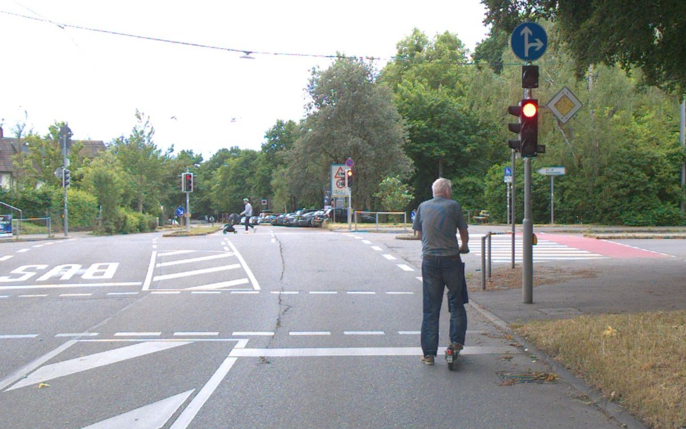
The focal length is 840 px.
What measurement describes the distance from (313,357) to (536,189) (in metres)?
37.2

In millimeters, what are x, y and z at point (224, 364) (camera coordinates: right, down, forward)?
(-1188, 1433, 8517)

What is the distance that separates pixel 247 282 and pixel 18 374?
9246 mm

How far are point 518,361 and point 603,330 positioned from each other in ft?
3.08

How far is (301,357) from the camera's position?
8800 mm

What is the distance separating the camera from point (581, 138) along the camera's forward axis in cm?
4362

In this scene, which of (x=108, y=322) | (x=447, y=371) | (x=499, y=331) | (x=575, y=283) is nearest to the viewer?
(x=447, y=371)

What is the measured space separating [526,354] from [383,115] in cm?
4557

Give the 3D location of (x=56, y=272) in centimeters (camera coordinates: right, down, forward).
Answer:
(-663, 128, 2000)

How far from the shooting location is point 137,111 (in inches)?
2512

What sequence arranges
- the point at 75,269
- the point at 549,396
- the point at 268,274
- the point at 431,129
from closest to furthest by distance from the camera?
the point at 549,396, the point at 268,274, the point at 75,269, the point at 431,129

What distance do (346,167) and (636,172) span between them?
19241 mm

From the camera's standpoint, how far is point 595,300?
43.1ft

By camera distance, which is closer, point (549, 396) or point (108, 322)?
point (549, 396)

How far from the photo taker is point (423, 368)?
8284mm

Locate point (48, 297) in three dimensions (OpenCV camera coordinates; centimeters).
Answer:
(-509, 137, 1491)

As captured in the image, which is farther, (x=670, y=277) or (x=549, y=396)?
(x=670, y=277)

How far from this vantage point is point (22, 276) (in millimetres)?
18979

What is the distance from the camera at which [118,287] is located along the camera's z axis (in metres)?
16.2

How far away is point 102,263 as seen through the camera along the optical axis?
22177mm

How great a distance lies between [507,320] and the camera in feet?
37.4

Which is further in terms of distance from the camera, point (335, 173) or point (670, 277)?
point (335, 173)

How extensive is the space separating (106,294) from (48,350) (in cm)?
593
